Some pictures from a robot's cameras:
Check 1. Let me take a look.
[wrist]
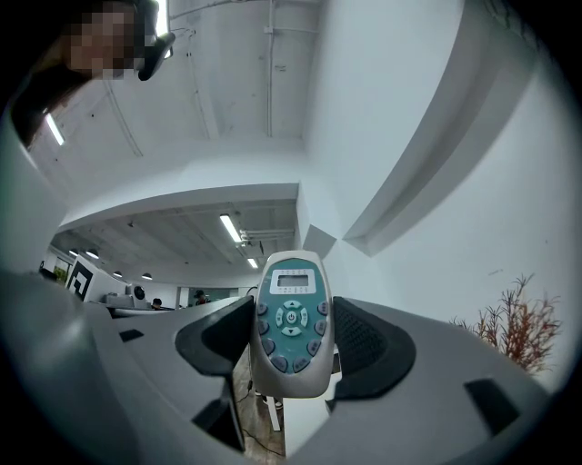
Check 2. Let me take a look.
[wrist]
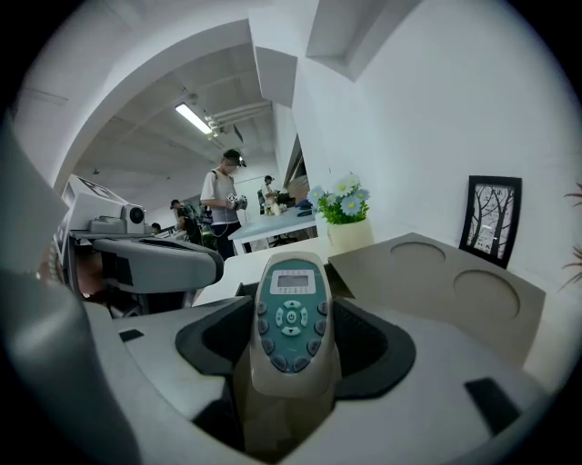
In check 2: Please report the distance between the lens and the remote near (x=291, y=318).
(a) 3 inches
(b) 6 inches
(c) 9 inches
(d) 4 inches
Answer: (a)
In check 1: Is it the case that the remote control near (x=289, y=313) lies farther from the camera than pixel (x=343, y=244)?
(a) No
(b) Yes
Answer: (a)
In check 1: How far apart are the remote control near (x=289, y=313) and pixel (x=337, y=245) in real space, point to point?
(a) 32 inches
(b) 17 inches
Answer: (a)
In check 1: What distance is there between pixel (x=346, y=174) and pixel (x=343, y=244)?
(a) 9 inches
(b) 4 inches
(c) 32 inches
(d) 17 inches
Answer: (d)
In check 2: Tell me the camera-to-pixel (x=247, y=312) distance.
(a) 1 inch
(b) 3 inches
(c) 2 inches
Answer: (b)
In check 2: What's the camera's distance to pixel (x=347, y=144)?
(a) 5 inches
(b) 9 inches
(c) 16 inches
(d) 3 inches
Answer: (c)
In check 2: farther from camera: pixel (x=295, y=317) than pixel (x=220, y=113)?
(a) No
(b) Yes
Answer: (a)
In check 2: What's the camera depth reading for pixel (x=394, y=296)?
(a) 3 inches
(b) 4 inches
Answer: (b)
